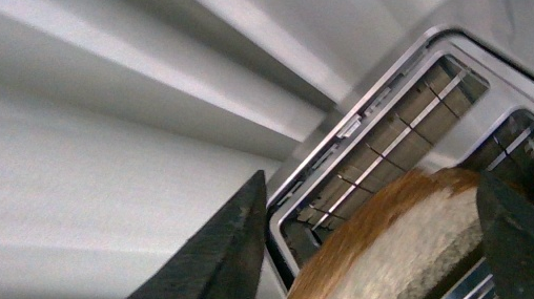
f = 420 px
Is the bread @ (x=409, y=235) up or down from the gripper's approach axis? down
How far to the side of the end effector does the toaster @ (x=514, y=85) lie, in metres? right: 0.082
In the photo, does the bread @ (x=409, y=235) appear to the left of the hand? no
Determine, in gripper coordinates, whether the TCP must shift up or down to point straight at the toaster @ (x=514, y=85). down
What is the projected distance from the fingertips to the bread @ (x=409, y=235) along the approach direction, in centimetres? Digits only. 3.1
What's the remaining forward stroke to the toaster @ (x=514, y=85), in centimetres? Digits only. 10.1
